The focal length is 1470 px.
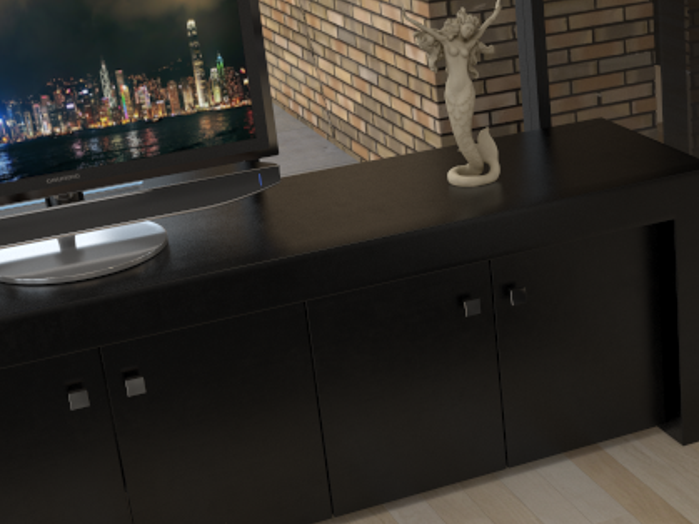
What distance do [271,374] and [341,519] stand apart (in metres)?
0.46

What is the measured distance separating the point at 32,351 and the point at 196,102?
682 mm

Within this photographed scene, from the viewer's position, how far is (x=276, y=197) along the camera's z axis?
146 inches

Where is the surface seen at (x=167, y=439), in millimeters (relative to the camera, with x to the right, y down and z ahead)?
(-405, 401, 3395)

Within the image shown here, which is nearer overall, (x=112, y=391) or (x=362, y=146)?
(x=112, y=391)

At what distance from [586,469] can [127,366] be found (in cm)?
120

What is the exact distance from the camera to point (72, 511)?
337 cm

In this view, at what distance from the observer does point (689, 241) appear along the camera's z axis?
11.8ft

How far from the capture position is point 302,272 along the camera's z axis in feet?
10.8

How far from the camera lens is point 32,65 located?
3287 mm

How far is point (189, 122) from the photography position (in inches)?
135

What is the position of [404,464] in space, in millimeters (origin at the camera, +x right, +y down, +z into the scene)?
(135, 497, 3611)

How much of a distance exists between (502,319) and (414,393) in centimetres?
28

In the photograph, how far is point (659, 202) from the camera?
3534mm

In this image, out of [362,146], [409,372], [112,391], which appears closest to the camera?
[112,391]

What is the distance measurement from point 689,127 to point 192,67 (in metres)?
1.72

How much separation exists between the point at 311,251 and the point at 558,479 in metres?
0.93

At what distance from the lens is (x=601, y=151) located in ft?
12.4

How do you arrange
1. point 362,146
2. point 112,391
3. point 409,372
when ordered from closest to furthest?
point 112,391 → point 409,372 → point 362,146

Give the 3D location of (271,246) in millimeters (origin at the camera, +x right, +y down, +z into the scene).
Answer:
(-172, -35, 3347)

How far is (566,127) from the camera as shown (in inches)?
159

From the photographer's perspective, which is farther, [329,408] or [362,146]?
[362,146]
